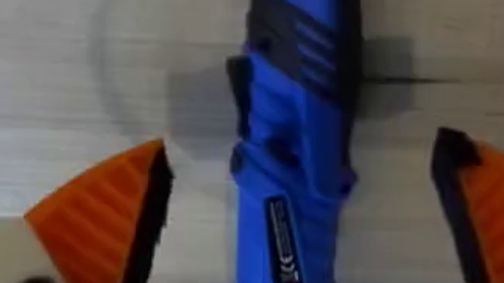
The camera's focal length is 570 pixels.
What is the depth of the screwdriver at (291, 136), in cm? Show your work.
True size ≈ 4.7 cm
Edge pixels: (240, 135), (350, 139)
Apparent size = sqrt((350 - 240)^2 + (139 - 135)^2) = 110 px
Distance = focal length * true size / apparent size = 570 * 4.7 / 110 = 24.4 cm
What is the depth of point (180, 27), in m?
0.269
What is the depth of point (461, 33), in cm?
27.1
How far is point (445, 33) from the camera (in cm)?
27.1
